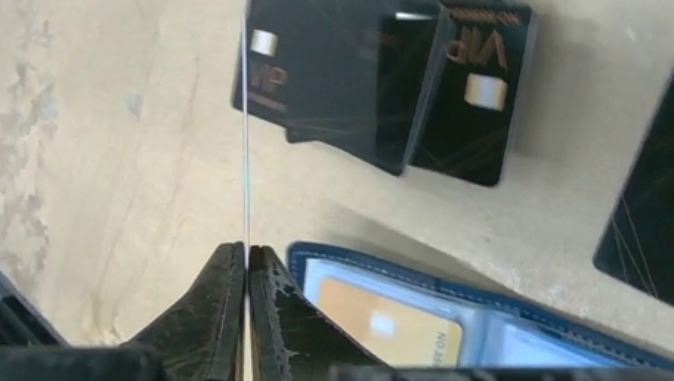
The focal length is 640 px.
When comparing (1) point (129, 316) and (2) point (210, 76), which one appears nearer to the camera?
(2) point (210, 76)

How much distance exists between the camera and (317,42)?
22.9 centimetres

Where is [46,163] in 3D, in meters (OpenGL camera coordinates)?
(-0.205, 0.019, -0.432)

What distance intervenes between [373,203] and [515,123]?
0.247 feet

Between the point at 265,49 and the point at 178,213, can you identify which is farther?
the point at 178,213

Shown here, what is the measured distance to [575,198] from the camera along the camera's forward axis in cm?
20.7

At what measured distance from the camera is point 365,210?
0.258 m

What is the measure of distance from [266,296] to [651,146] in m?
0.135

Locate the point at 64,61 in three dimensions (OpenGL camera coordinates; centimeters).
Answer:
(-18.2, 8.6, -40.5)

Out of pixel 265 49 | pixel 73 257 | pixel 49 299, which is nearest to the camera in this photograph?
pixel 265 49

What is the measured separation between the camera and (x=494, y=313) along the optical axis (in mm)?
216

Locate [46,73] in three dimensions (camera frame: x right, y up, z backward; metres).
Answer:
(-0.203, 0.082, -0.423)

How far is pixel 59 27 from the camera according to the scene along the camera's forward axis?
0.406 metres

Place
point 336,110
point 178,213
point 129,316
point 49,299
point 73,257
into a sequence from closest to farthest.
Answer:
point 336,110
point 178,213
point 129,316
point 73,257
point 49,299

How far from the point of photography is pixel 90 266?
1.320ft

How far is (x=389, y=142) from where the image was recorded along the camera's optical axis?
0.697ft

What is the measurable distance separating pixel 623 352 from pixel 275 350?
0.149 metres

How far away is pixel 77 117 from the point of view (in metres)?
0.398

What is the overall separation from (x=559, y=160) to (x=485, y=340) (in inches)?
2.46

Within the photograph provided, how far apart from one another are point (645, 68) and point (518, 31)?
0.037 m

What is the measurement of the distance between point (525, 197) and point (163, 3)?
0.217 m

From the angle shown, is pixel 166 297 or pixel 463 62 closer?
pixel 463 62

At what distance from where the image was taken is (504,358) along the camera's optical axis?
215 millimetres
